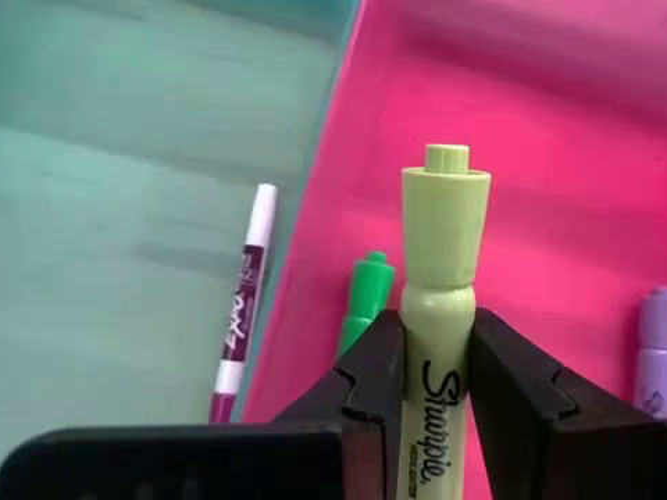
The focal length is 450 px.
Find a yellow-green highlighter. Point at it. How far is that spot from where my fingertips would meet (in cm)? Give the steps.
Where the fingertips would meet: pixel (436, 329), depth ~ 10.9 cm
Yellow-green highlighter: pixel (438, 264), depth ~ 9.2 cm
Forward = object depth - fingertip depth = 9.2 - 10.9 = -1.7 cm
Right of the fingertips ~ -0.1 cm
Down from the fingertips ~ -1.6 cm
Total distance = sqrt(forward**2 + right**2 + down**2) = sqrt((-1.7)**2 + (-0.1)**2 + (-1.6)**2) = 2.3 cm
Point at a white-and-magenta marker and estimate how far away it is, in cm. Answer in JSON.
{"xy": [242, 320], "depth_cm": 18.5}
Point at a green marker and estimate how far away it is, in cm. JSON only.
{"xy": [364, 300], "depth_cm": 18.7}
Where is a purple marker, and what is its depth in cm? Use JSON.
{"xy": [657, 353], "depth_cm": 19.7}
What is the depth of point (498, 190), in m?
0.217
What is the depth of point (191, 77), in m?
0.209
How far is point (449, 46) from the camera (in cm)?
21.2
